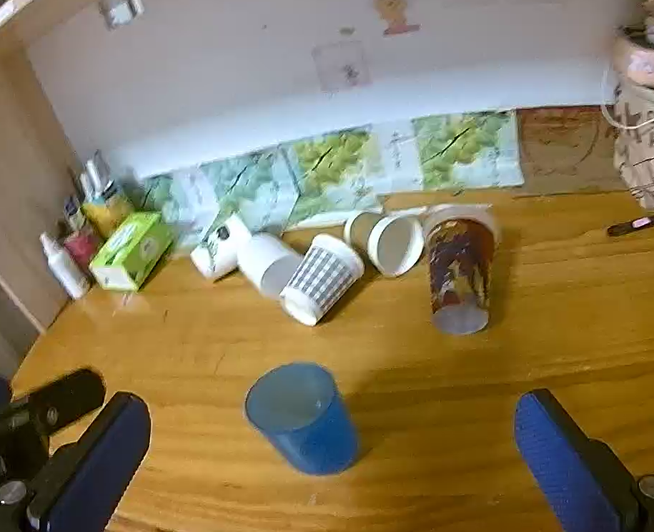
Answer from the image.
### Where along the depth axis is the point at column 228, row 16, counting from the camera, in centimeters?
Roughly 54.6 cm from the viewpoint.

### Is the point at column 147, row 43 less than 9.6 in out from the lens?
Nope

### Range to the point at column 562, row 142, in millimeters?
I'd say 577 mm.

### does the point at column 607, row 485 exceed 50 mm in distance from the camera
Yep

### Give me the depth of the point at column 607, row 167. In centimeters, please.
The camera is 56.1 cm from the point at column 607, row 167.

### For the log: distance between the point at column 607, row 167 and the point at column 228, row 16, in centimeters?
That's roughly 60.2 cm.

